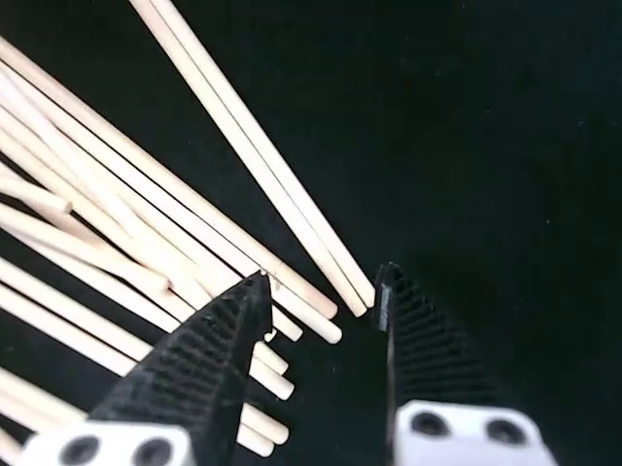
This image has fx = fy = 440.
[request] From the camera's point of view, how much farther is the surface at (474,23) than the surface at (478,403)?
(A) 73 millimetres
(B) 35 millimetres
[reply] A
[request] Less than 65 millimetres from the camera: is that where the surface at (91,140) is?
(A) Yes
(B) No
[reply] B
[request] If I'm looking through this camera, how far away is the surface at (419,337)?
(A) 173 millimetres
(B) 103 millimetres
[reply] B
